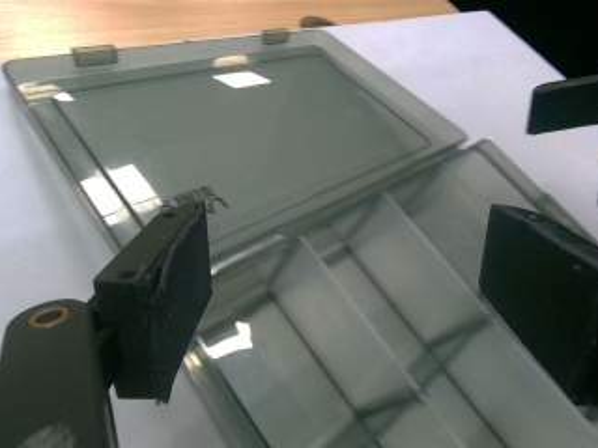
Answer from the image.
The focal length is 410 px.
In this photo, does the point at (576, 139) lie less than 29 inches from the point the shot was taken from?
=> yes
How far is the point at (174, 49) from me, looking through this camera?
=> roughly 9.5 inches
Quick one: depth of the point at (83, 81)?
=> roughly 8.0 inches
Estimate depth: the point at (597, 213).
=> roughly 12.0 inches
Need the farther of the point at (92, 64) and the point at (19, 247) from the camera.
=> the point at (92, 64)
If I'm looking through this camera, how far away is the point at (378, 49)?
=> roughly 13.0 inches
